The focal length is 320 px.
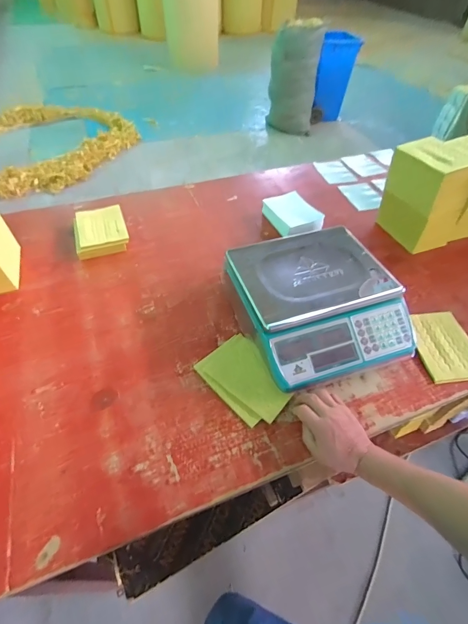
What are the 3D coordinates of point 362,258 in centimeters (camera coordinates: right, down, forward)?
(27.7, -11.6, 69.8)

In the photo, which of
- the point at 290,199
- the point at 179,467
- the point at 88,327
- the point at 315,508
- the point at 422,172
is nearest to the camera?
the point at 179,467

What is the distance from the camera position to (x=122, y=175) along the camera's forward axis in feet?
8.11

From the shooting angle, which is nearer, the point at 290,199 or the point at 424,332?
the point at 424,332

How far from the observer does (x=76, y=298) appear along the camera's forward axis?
0.72m

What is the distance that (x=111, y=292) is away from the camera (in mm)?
734

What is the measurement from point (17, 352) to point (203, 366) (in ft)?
1.21

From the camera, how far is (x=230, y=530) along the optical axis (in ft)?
2.96

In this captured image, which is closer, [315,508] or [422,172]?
[422,172]

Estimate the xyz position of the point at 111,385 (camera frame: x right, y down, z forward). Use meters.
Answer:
(-0.227, 0.136, 0.596)

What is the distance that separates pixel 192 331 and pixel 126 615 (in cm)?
95.3

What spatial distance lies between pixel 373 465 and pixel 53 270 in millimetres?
777

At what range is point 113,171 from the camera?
2.44 meters

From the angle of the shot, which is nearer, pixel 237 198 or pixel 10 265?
pixel 10 265

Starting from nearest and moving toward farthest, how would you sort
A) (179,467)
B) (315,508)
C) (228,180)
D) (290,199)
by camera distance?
(179,467) < (290,199) < (228,180) < (315,508)

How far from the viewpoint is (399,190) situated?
0.83 m

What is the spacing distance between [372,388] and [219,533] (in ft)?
2.07

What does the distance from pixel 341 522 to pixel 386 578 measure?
0.784 ft

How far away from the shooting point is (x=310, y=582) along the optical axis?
3.760 ft

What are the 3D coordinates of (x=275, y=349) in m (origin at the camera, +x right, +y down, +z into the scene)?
(0.074, 0.067, 0.572)

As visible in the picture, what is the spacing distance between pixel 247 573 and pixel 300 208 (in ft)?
3.95

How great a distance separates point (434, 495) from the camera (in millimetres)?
416

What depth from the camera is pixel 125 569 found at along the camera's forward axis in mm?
828
